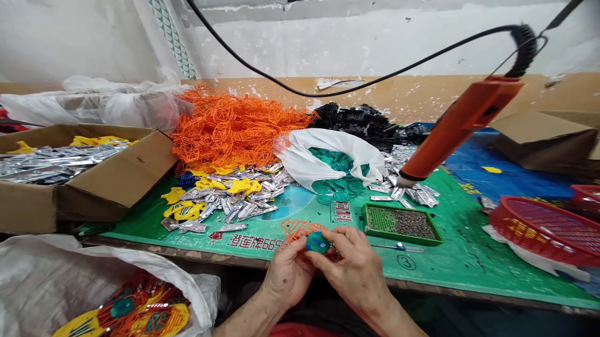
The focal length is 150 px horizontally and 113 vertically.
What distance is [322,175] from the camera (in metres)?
0.423

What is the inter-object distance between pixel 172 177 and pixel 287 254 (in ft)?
1.689

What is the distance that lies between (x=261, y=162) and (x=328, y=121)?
453 mm

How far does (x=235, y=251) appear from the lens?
0.302 meters

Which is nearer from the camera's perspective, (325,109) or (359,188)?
(359,188)

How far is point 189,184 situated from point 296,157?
1.182ft

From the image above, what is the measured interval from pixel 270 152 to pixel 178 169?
12.53 inches

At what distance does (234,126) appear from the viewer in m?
0.574

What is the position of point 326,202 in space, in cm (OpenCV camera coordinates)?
(9.2, 11.7, 41.2)

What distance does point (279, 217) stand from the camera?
1.231 feet

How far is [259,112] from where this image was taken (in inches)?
23.86

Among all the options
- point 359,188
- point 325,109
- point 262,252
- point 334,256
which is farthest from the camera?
point 325,109

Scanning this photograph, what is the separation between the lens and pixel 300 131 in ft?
1.898

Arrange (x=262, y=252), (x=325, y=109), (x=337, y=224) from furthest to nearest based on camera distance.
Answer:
(x=325, y=109)
(x=337, y=224)
(x=262, y=252)

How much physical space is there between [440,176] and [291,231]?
560 mm

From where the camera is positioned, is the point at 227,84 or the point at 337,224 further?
the point at 227,84

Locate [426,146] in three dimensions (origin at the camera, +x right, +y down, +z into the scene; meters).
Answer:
(0.204, -0.048, 0.227)

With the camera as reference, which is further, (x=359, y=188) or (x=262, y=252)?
(x=359, y=188)

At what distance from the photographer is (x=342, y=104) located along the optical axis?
0.785 meters

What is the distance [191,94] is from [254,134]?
0.314 m

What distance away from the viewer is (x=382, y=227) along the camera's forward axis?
1.087ft

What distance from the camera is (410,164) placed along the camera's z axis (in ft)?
0.849

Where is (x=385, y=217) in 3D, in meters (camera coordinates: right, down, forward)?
(0.218, 0.148, 0.352)
